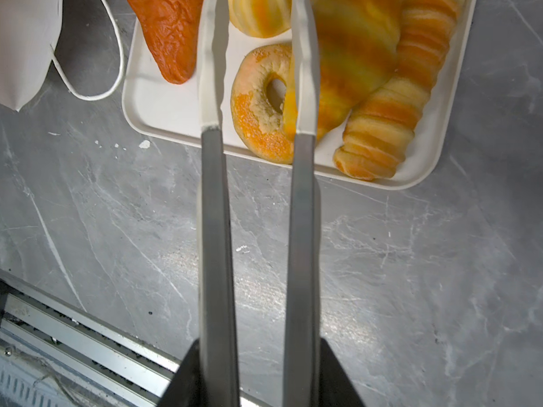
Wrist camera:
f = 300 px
<question>Which horizontal direction in the image must a gripper holding the wrinkled dark-orange wedge go to deliver it to the ribbed loaf, right or left?
[1] left [2] right</question>
<answer>2</answer>
<question>Pick true or false: the ribbed loaf is to the right of the wrinkled dark-orange wedge.
[1] false [2] true</question>
<answer>2</answer>
<question>If you scatter-plot the objects' pixel coordinates on matplotlib's default y-up axes without inverting them, which of the bagel or the wrinkled dark-orange wedge is plotted lower?
[1] the wrinkled dark-orange wedge [2] the bagel</question>
<answer>1</answer>
<question>Which side of the bagel is the midpoint between the bagel and the twisted roll, left or right?
[1] right [2] left</question>
<answer>1</answer>
<question>Between the twisted roll and the image centre, which has the larger pixel x-coordinate, the object or the centre?
[1] the centre [2] the object</question>
<answer>2</answer>
